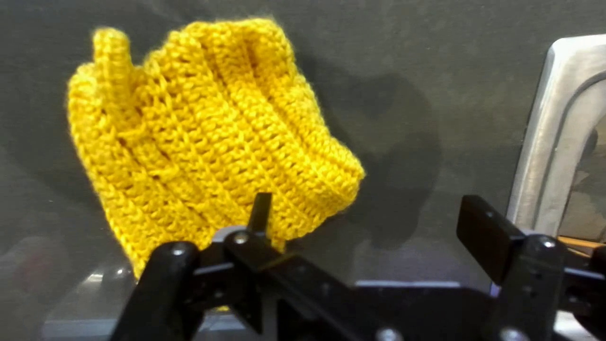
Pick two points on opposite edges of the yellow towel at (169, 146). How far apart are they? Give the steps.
Actual size ≈ 14.2 cm
Edges: (91, 182), (309, 85)
Size in the image = √((309 - 91)² + (182 - 85)²) = 239 px
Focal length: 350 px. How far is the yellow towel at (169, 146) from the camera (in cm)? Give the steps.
Depth = focal length × actual size / size in the image = 350 × 14.2 / 239 = 20.8 cm
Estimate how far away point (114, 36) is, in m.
0.16
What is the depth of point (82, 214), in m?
0.27
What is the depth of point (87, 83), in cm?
18.8
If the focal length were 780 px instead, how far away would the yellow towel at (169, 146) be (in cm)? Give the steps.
Depth = focal length × actual size / size in the image = 780 × 14.2 / 239 = 46.3 cm
